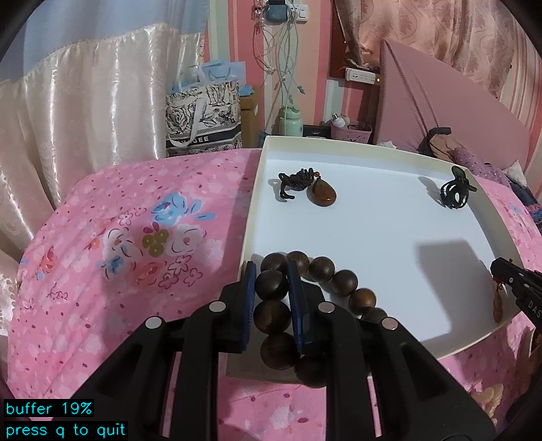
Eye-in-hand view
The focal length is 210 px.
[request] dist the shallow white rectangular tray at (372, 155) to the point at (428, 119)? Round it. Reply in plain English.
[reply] Straight-line distance, the shallow white rectangular tray at (372, 155) to the point at (428, 119): 0.94 meters.
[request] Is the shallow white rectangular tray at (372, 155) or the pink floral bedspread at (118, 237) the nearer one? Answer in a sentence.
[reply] Of the two, the shallow white rectangular tray at (372, 155) and the pink floral bedspread at (118, 237), the one nearest the camera is the pink floral bedspread.
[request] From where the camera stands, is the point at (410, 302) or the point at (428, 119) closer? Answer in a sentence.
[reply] Weighing the point at (410, 302) against the point at (428, 119) for camera distance, the nearer is the point at (410, 302).
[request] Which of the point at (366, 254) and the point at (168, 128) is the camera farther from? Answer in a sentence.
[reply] Comparing the point at (366, 254) with the point at (168, 128), the object at greater depth is the point at (168, 128).
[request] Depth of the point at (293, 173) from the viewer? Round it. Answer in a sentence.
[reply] The distance from the camera to the point at (293, 173) is 0.24 meters.
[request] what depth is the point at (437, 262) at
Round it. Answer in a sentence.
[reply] The camera is separated from the point at (437, 262) by 0.16 meters.
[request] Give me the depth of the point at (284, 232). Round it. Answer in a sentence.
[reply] The point at (284, 232) appears at a camera distance of 0.19 meters.
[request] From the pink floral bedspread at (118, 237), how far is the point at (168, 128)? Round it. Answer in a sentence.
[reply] The distance from the pink floral bedspread at (118, 237) to the point at (168, 128) is 0.48 meters.
